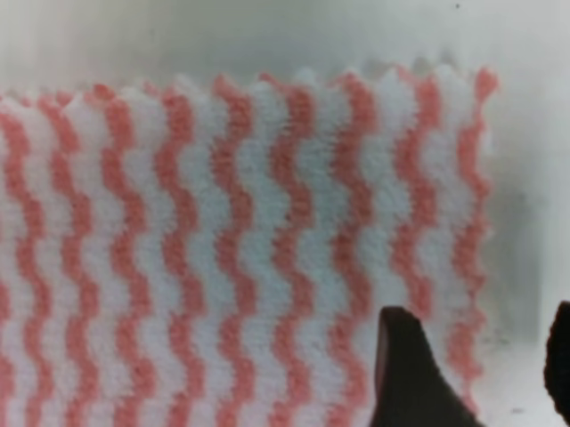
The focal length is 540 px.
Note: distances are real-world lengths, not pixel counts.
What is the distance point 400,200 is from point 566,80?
1.75 inches

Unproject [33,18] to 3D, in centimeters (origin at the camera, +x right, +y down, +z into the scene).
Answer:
(-6.3, -5.5, 14.2)

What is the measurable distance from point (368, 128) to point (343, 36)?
0.02 metres

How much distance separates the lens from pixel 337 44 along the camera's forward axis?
12.9 centimetres

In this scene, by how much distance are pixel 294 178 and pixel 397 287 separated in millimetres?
35

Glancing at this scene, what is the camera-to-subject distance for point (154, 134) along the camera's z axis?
0.13 m

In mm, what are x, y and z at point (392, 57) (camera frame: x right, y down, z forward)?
(27, -40, 127)

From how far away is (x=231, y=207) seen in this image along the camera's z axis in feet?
0.43

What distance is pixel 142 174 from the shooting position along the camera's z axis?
135 millimetres

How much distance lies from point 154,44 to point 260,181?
4.5cm

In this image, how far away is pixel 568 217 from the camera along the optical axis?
123mm

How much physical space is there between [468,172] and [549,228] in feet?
0.07

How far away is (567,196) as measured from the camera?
0.12 metres

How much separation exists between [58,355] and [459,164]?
0.364 feet

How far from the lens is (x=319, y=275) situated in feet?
0.42

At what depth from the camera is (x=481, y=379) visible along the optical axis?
12.9 centimetres

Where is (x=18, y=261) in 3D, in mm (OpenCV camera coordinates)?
(-68, 9, 144)

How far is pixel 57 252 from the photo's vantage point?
14.1 cm
